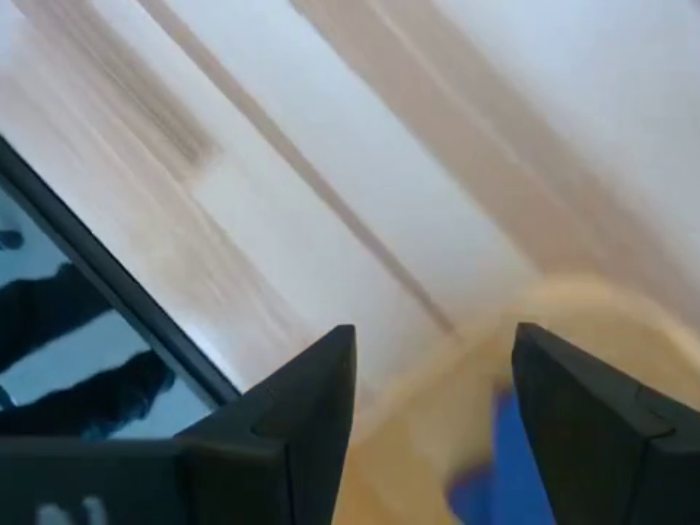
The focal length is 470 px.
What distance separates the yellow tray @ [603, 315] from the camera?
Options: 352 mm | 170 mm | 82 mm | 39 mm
170 mm

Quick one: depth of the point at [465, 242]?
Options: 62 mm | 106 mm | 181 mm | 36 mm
181 mm

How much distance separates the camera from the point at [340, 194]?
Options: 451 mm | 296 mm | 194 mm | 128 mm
194 mm

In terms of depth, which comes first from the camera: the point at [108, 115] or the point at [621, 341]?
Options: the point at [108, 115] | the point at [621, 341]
the point at [621, 341]

